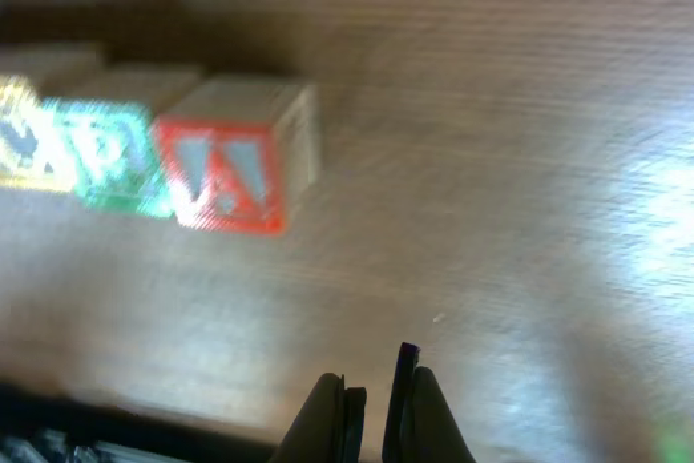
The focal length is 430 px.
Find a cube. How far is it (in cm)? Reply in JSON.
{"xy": [237, 137], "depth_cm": 9.9}
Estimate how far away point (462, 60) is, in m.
0.106
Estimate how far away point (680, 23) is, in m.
0.092
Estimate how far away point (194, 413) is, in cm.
25.9
